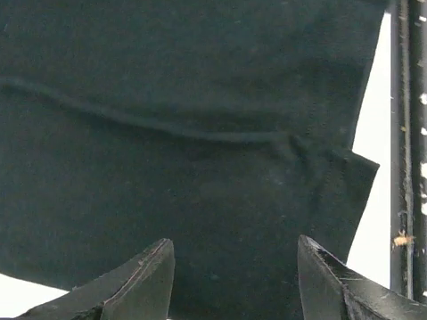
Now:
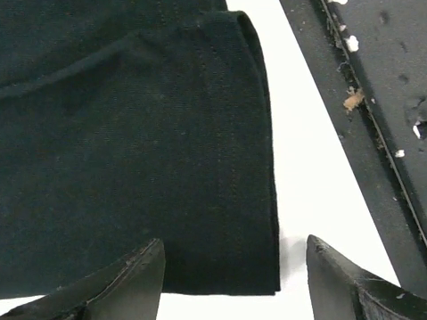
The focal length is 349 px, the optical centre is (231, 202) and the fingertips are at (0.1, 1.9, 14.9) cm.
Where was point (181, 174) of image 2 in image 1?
[268, 245]
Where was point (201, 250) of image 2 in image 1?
[258, 310]
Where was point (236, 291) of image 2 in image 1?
out of view
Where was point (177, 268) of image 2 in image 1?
[230, 317]
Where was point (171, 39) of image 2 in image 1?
[315, 153]
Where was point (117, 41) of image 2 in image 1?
[273, 132]
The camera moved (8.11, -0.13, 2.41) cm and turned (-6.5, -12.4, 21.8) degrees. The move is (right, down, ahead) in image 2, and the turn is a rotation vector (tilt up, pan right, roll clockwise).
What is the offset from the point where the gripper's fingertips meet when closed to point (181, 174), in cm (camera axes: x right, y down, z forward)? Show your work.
Same point in image 1: (268, 245)
Lens distortion: small
With the camera's turn undone = (268, 245) rotated by (6.5, 12.4, -21.8) degrees = (352, 175)
Shift in x = 352 - 181 = 171 px
Pixels from centre = 352 - 231 = 121 px
Depth = (focal length * move right - pixels from centre * move ahead) / shift = (349 * 8.11 - 121 * 2.41) / 171 = (2830.39 - 291.61) / 171 = 2538.78 / 171 = 14.8 cm
Right of the camera = (x - centre x) * depth / focal length = (181 - 231) * 14.8 / 349 = -2.1 cm
Down from the camera = (y - centre y) * depth / focal length = (174 - 202) * 14.8 / 349 = -1.2 cm
Offset = (right, down, depth) - fingertips = (-2.1, -1.2, 14.8) - (0.1, 1.9, 14.9) = (-2.2, -3.1, -0.1) cm
Between the fingers? no
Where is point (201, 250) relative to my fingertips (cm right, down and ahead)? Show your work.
Same point in image 1: (258, 310)
Lens distortion: small
With the camera's turn undone = (258, 310) rotated by (6.5, 12.4, -21.8) degrees = (366, 241)
Shift in x = 366 - 201 = 165 px
Pixels from centre = 366 - 231 = 135 px
Depth = (focal length * move right - pixels from centre * move ahead) / shift = (349 * 8.11 - 135 * 2.41) / 165 = (2830.39 - 325.35) / 165 = 2505.04 / 165 = 15.2 cm
Right of the camera = (x - centre x) * depth / focal length = (201 - 231) * 15.2 / 349 = -1.3 cm
Down from the camera = (y - centre y) * depth / focal length = (250 - 202) * 15.2 / 349 = 2.1 cm
Offset = (right, down, depth) - fingertips = (-1.3, 2.1, 15.2) - (0.1, 1.9, 14.9) = (-1.4, 0.2, 0.3) cm
Between the fingers? yes
